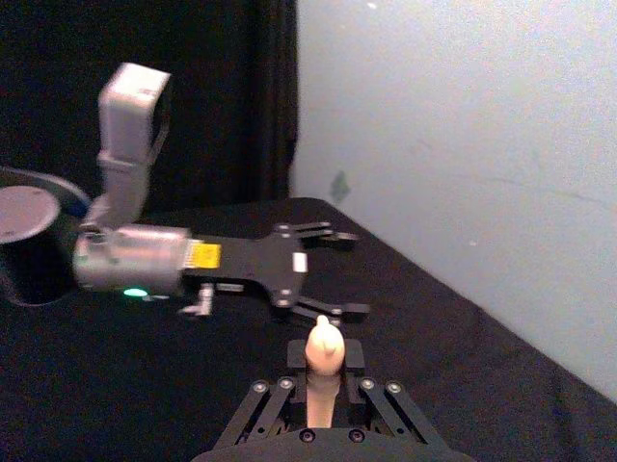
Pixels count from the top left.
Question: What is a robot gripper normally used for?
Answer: It is used for grasping and holding objects.

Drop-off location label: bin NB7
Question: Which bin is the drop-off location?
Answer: Bin NB7

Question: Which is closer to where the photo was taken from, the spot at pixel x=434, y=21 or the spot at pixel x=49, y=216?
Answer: Comparing the spot at pixel x=434, y=21 and the spot at pixel x=49, y=216, the smaller distance from the camera belongs to the spot at pixel x=49, y=216.

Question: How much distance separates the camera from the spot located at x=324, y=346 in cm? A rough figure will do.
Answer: The image puts the spot located at x=324, y=346 at a depth of 14 cm.

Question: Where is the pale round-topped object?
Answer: It is between the jaws of the gripper at the bottom of the photo.

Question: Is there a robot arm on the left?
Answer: Yes, there is a robot arm on the left.

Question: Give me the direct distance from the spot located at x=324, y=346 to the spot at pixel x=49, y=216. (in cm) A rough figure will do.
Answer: The distance separating the spot located at x=324, y=346 and the spot at pixel x=49, y=216 is roughly 23 cm.

